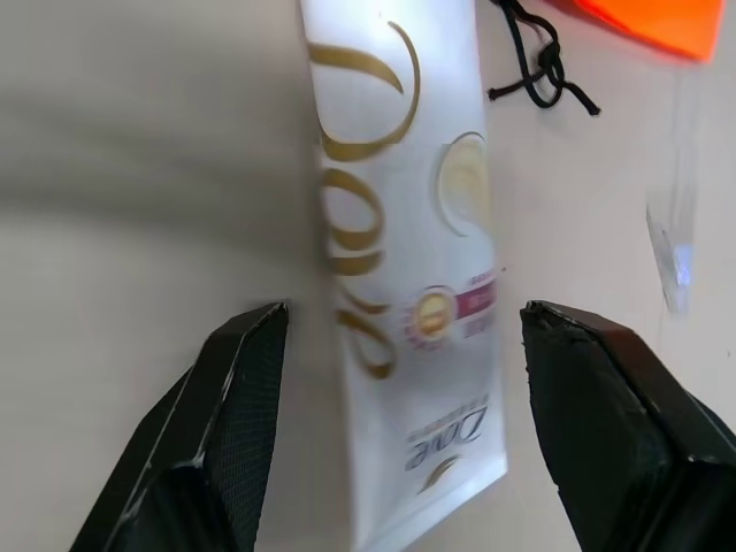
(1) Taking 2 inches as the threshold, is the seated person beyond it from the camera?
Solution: can't see any seated person
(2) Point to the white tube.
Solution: <403, 263>
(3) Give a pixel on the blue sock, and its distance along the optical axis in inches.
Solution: no blue sock visible
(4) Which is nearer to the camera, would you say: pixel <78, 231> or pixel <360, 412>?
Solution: pixel <78, 231>
